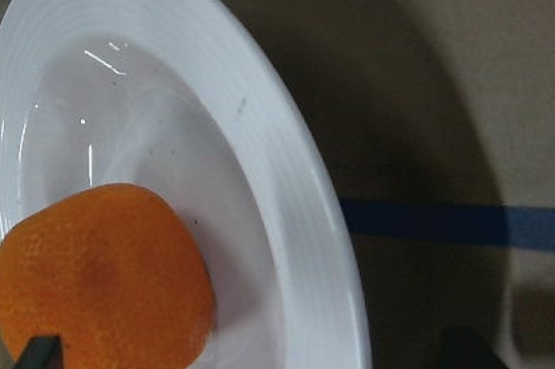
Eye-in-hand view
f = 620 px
How far forward along the gripper's pointing direction does the plate at pixel <126, 77> sit relative to the gripper's fingertips? Use centimeters.
Answer:
7.2 cm or so.
In the wrist camera image, what side-to-side and up-down translation aligns the tool tip with the plate at pixel <126, 77>? Use centimeters.
Answer:
3.9 cm to the left and 6.7 cm up.
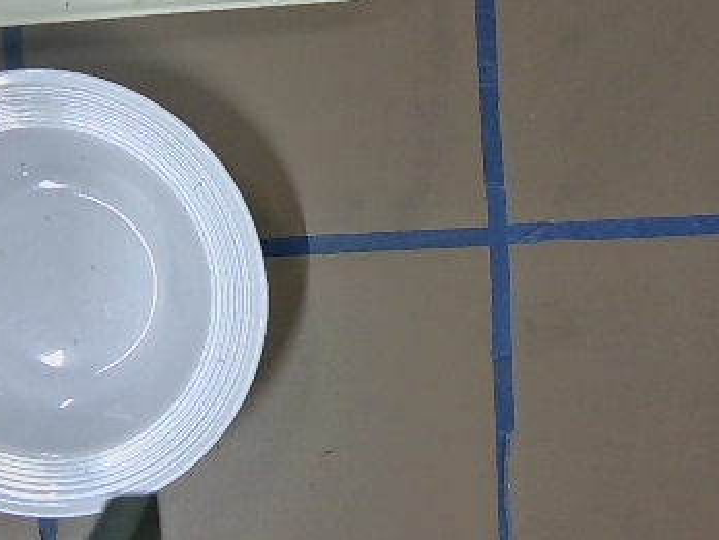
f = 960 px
How far forward along the gripper's pointing direction does the plate at pixel <44, 276> sit relative to the gripper's fingertips? Use centimeters.
Answer:
33.9 cm or so.
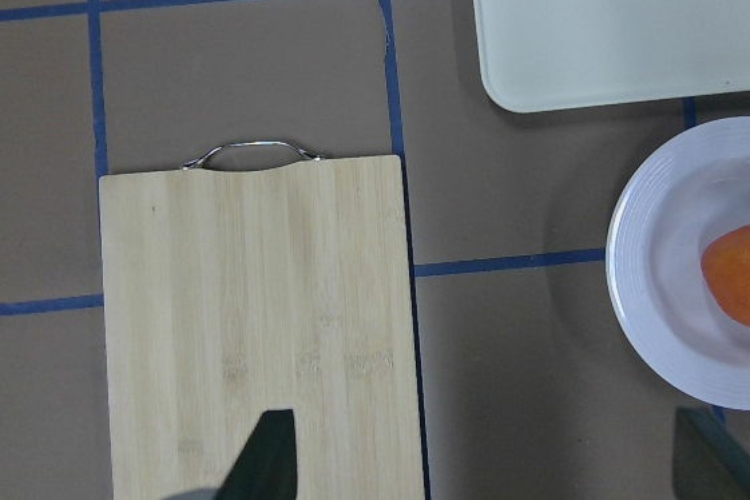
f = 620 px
How far forward along the gripper's pointing direction does the plate at pixel <729, 174> sit relative to the gripper's fingertips? Use centimeters.
Answer:
34.0 cm or so.
